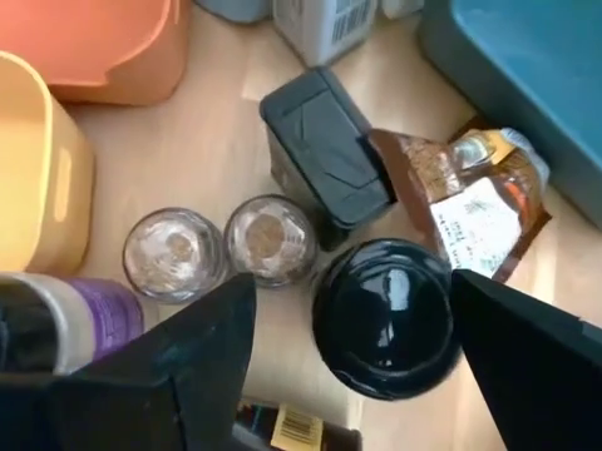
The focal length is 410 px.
Measure how far the point at [43, 181] and the point at [93, 33] are from each other. Use centimeters. Number only.
Answer: 12.0
Can you tell if the point at [78, 183] is closer to the camera than the point at [43, 181]?
Answer: no
How far is the point at [93, 33] from where the picture was taken (centimeters)? Number only.
Answer: 23.6
Out of the point at [336, 119] and the point at [549, 383], which is closer in?
Answer: point at [549, 383]
camera to the point at [210, 104] distance pls
Use centimeters. Number only.
Answer: 23.1
How far does the point at [336, 119] sit from the point at [78, 183] (centimeters)? Number only.
Answer: 13.0
distance from camera to the point at [311, 228] (centimeters)? Number only.
Answer: 16.2
